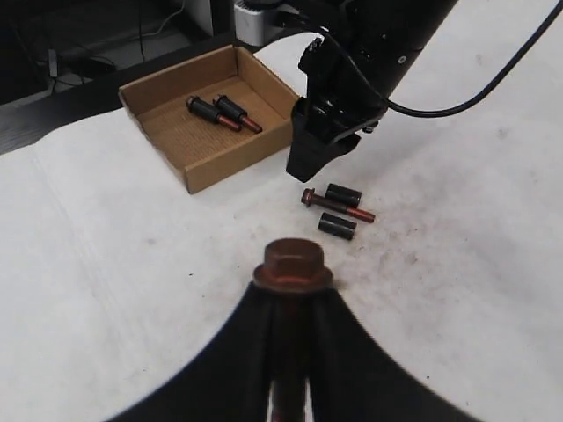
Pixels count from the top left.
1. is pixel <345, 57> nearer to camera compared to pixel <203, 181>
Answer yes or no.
Yes.
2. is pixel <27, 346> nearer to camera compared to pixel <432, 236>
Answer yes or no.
Yes.
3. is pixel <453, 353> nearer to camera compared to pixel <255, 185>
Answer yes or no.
Yes.
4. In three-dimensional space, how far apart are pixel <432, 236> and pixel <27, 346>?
364 millimeters.
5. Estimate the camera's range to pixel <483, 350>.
353 millimeters.
